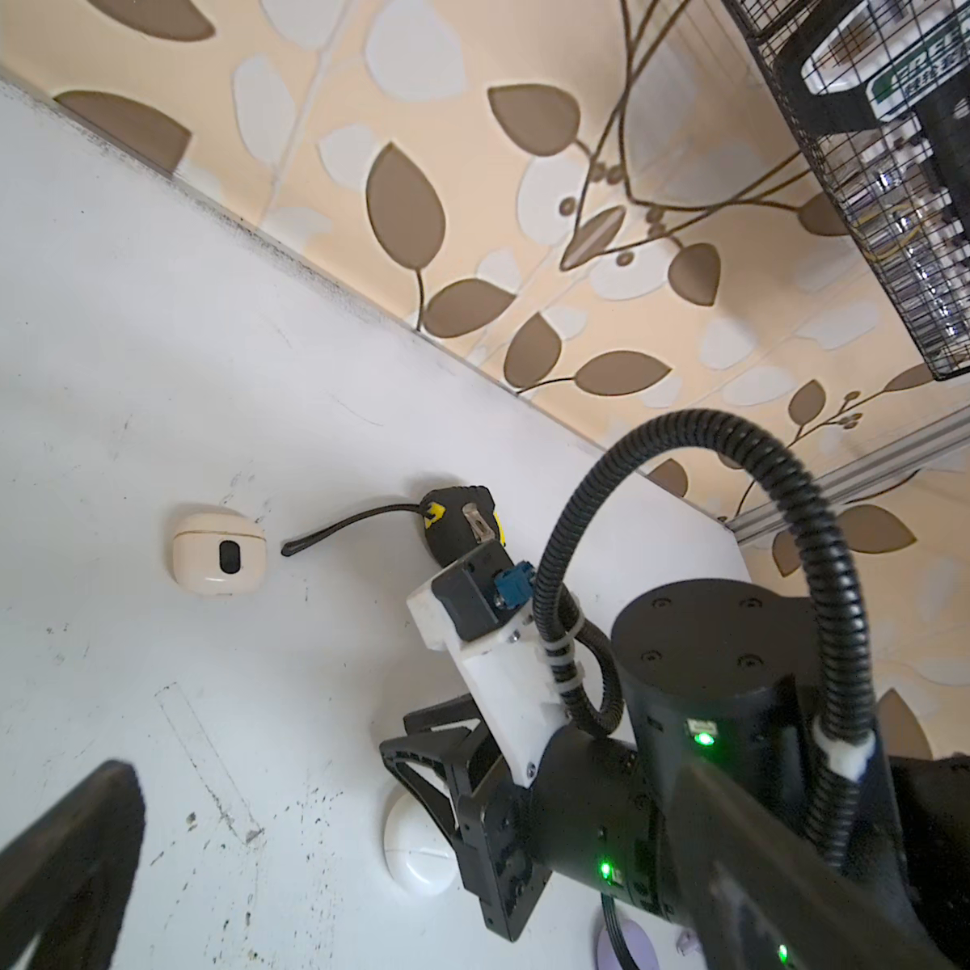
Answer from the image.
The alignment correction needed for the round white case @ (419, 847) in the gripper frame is 1 centimeter to the right and 22 centimeters down.
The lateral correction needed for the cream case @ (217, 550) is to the left.
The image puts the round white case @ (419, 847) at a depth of 31 centimeters.
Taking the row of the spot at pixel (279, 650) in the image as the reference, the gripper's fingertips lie below it.
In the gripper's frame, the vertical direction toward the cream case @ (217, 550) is down.
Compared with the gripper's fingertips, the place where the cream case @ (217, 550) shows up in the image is higher.
